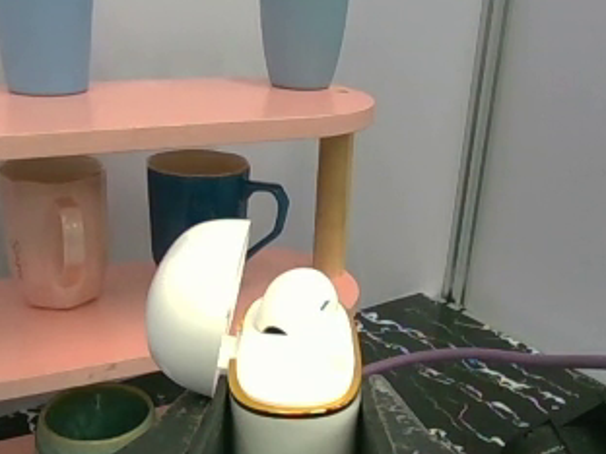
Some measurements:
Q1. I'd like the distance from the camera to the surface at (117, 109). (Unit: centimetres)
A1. Close to 54.2 cm.

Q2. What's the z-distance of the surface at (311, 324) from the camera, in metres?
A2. 0.125 m from the camera.

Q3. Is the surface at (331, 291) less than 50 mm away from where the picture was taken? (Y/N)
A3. N

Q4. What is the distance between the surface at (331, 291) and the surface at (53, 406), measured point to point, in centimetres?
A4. I'd say 53.7 cm.

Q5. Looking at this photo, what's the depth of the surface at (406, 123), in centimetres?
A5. 102.5 cm or so.

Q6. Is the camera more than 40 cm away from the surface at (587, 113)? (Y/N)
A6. Y

